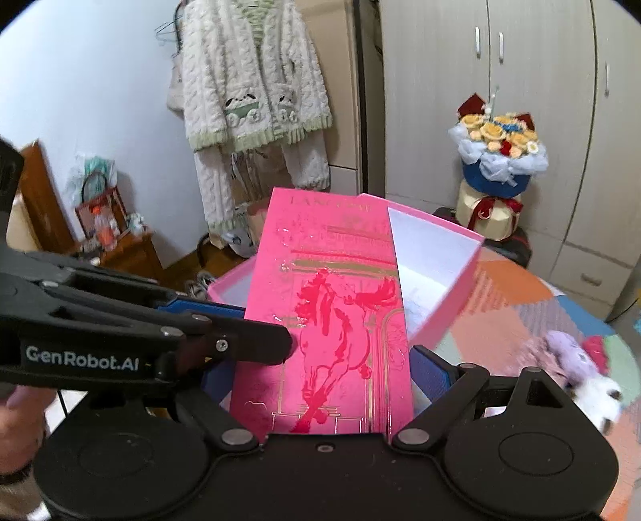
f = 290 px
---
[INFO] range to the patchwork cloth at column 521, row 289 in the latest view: 43.6 centimetres.
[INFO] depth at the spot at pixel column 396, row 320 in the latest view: 15.3 centimetres.
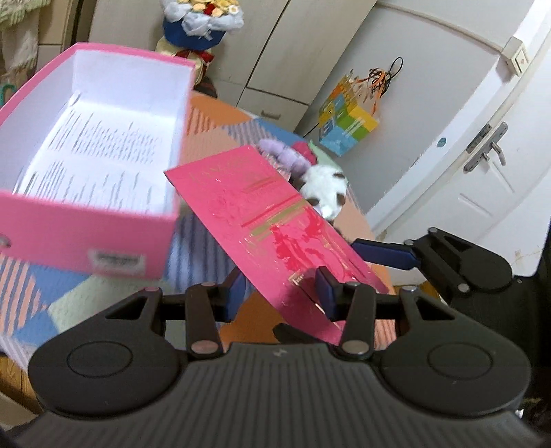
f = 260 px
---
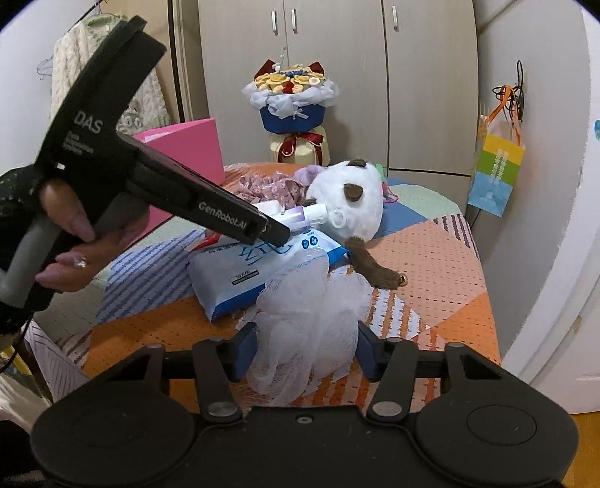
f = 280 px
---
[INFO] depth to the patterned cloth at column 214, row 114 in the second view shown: 46.9 centimetres.
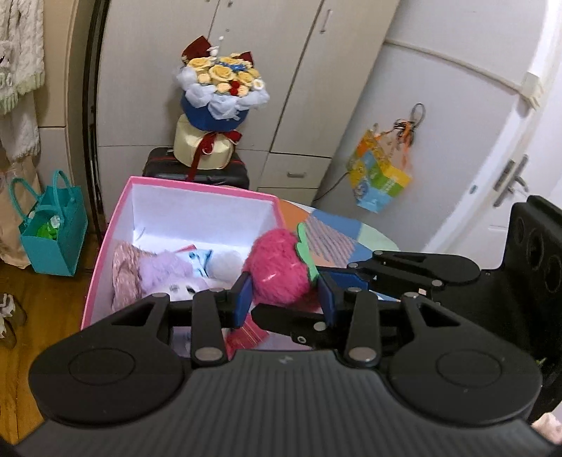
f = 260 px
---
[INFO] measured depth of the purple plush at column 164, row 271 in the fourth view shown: 25.3 centimetres.
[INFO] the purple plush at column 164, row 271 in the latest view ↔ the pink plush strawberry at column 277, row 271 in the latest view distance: 16.6 centimetres.
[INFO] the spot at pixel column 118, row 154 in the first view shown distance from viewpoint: 105.1 centimetres.
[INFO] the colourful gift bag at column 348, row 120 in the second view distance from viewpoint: 77.7 centimetres.
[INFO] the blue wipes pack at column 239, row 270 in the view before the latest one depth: 20.6 centimetres.
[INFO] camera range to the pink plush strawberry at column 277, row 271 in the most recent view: 14.3 centimetres.
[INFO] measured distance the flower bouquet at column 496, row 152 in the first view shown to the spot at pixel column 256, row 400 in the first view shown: 71.3 centimetres.
